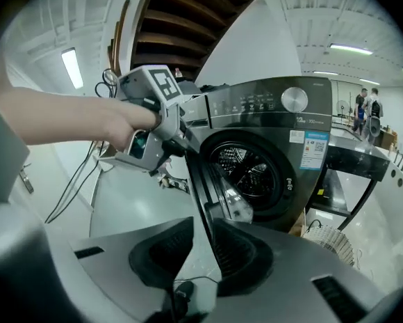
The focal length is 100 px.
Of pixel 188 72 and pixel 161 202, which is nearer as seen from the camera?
pixel 161 202

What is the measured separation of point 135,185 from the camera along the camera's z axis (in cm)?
180.2

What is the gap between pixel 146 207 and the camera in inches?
49.78

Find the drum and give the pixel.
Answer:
[245, 170]

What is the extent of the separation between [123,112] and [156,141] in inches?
2.29

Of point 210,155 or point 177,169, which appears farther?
point 177,169

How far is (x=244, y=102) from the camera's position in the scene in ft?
0.919

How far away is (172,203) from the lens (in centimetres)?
120.4

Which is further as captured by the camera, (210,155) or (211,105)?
(210,155)

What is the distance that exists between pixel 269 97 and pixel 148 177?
2095 millimetres

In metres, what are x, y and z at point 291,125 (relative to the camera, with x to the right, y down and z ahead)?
(0.236, -0.096, 0.221)

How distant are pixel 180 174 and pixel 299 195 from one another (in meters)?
0.930

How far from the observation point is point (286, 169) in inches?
10.89

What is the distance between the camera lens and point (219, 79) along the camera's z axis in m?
1.550

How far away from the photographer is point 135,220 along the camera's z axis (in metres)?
1.129

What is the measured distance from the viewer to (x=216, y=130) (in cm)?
40.2

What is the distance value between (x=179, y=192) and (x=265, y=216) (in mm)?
1066

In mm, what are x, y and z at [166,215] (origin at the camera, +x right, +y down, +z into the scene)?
(-389, 605, 1076)
